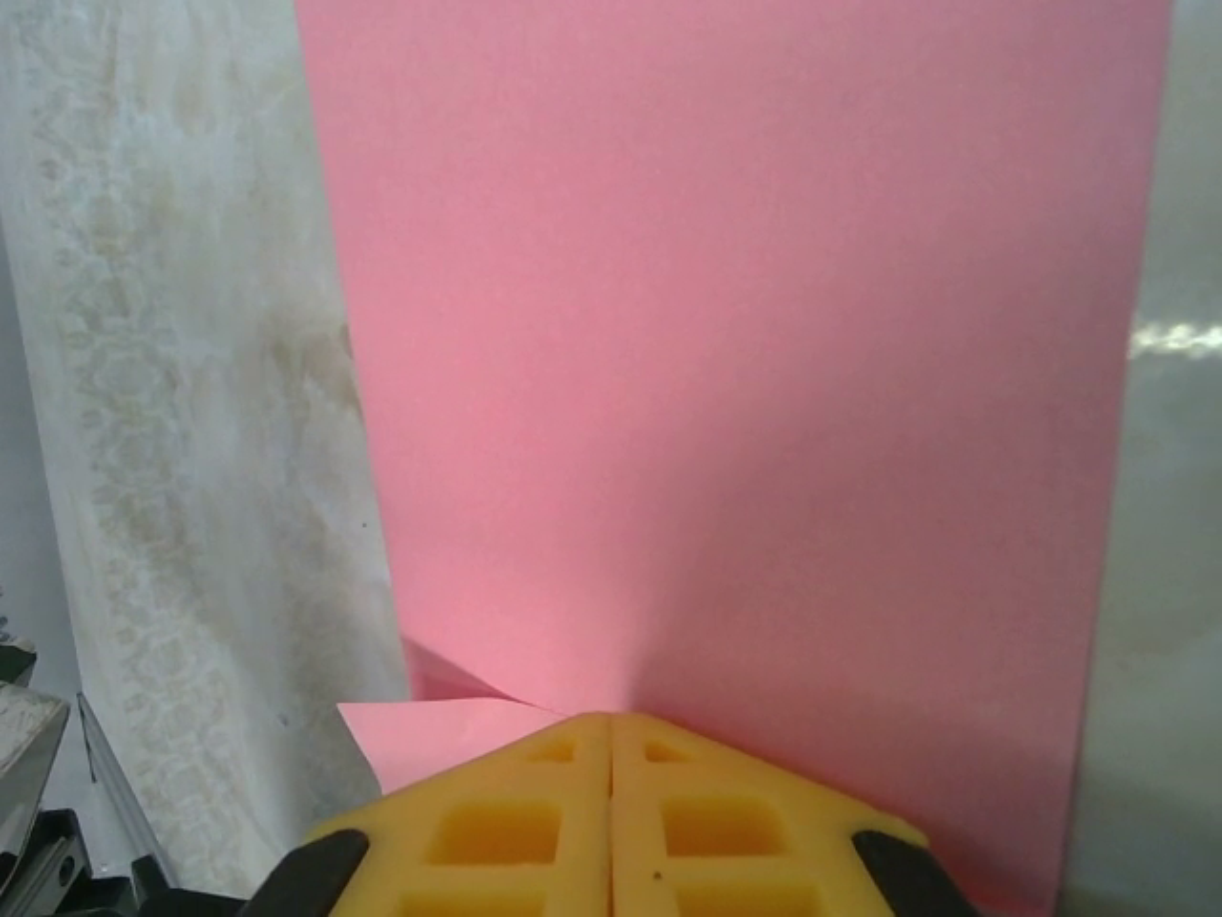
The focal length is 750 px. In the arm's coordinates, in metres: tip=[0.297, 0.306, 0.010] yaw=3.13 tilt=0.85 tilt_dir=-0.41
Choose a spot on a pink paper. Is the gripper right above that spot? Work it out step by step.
Pink paper: pixel (739, 297)
Spot straight below the gripper: (631, 742)
Error right in the image ≈ 0.016 m
Error up in the image ≈ 0.054 m
Image right, in the arm's axes = (cos(yaw), sin(yaw)) = (cos(3.13), sin(3.13)) = (-1.000, 0.012)
Image up, in the arm's axes = (-sin(yaw), cos(yaw)) = (-0.012, -1.000)
Move = error right · image right + error up · image up = 0.016 · (-1.000, 0.012) + 0.054 · (-0.012, -1.000) = (-0.017, -0.054) m
Goal = tip + move = (0.297, 0.306) + (-0.017, -0.054) = (0.280, 0.252) m
Distance to move = √((-0.017)² + (-0.054)²) = 0.057 m
Lined up (within 0.02 m)? 0.057 ≥ 0.02, so no
